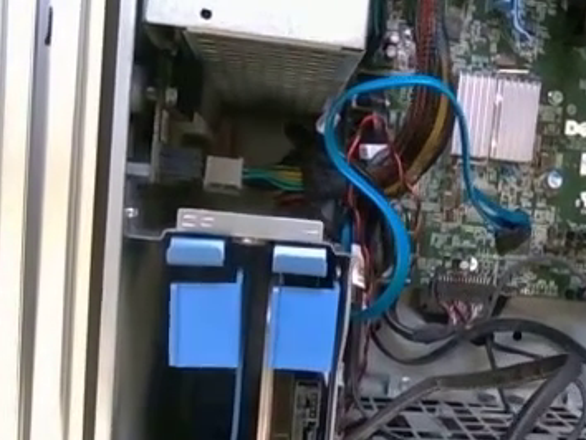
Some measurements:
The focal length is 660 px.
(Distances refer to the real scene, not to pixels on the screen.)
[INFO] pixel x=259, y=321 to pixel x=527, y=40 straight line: 22.1 cm.
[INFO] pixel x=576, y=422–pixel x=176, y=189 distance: 23.7 cm.
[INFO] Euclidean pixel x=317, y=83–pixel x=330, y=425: 12.2 cm.
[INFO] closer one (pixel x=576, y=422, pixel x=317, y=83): Pixel x=317, y=83.
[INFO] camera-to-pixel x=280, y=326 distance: 20.1 cm.
